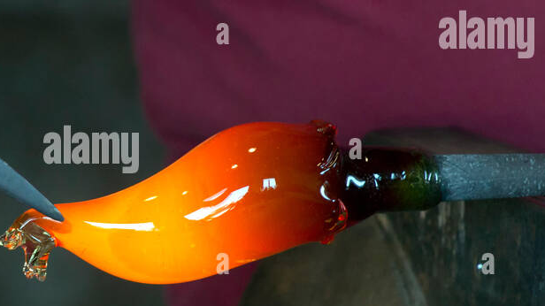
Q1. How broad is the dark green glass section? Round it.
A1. about 3 cm

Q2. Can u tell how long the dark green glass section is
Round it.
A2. about 4 cm

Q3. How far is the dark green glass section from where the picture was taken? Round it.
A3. about 65 cm

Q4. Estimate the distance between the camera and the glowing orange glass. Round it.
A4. about 65 cm

